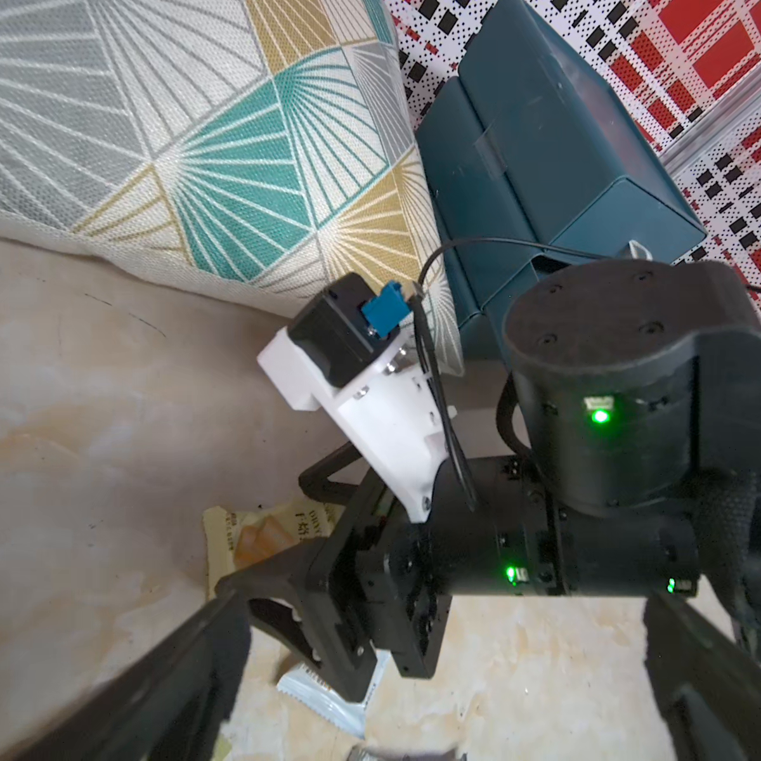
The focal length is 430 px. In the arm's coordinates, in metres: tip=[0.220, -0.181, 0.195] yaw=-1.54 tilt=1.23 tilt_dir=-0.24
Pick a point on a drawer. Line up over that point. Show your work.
Drawer: at (539, 151)
Where the gripper would land: (214, 685)
Error right in the image ≈ 0.090 m
Error up in the image ≈ 0.307 m
Image right, in the arm's axes = (cos(yaw), sin(yaw)) = (cos(-1.54), sin(-1.54)) = (0.031, -1.000)
Image up, in the arm's axes = (-sin(yaw), cos(yaw)) = (1.000, 0.031)
Move = error right × image right + error up × image up = 0.090 × (0.031, -1.000) + 0.307 × (1.000, 0.031) = (0.310, -0.080) m
New position = tip + move = (0.220, -0.181) + (0.310, -0.080) = (0.530, -0.261) m
Distance to move = √(0.310² + (-0.080)²) = 0.320 m
Lined up to begin with (within 0.02 m)? 0.320 ≥ 0.02, so no
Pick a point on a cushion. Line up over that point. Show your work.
Cushion: at (125, 130)
Where the gripper would land: (214, 685)
Error right in the image ≈ -0.125 m
Error up in the image ≈ 0.181 m
Image right, in the arm's axes = (cos(yaw), sin(yaw)) = (cos(-1.54), sin(-1.54)) = (0.031, -1.000)
Image up, in the arm's axes = (-sin(yaw), cos(yaw)) = (1.000, 0.031)
Move = error right × image right + error up × image up = -0.125 × (0.031, -1.000) + 0.181 × (1.000, 0.031) = (0.177, 0.131) m
New position = tip + move = (0.220, -0.181) + (0.177, 0.131) = (0.397, -0.050) m
Distance to move = √(0.177² + 0.131²) = 0.220 m
Lined up to begin with (within 0.02 m)? 0.220 ≥ 0.02, so no
